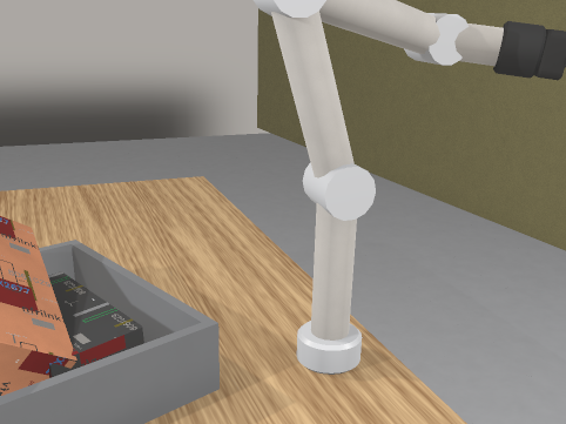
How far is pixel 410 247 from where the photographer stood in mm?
2935

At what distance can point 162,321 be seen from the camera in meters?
0.67

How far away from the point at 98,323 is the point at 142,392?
0.276 feet

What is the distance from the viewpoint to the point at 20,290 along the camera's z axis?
22.99 inches

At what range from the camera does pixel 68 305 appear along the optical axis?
0.64 meters

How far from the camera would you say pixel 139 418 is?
573 millimetres

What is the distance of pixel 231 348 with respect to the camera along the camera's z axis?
71.4 centimetres

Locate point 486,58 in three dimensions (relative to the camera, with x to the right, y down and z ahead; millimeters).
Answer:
(223, -168, 717)

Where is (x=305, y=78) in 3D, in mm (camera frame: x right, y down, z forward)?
(20, -117, 575)

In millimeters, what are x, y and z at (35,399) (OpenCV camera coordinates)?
(-196, 148, 497)

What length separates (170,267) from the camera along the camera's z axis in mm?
935

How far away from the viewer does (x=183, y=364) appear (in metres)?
0.59

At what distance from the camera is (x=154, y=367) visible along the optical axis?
0.57 metres

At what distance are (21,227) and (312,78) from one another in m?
0.35
